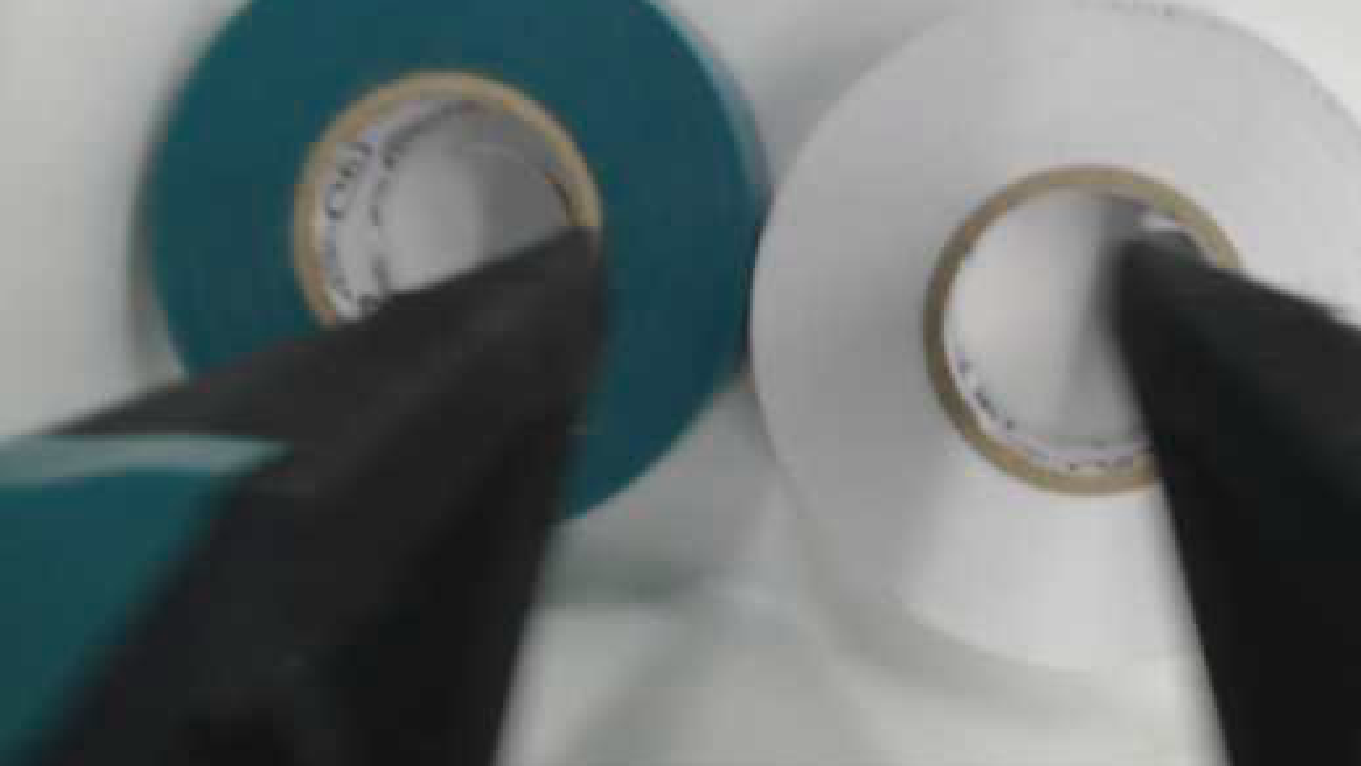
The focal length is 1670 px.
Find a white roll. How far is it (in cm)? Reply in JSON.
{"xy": [958, 434], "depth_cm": 18.2}
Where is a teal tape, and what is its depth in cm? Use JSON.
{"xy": [481, 1], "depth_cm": 19.0}
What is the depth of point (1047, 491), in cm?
18.0
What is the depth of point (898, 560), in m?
0.182
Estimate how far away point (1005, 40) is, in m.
0.183
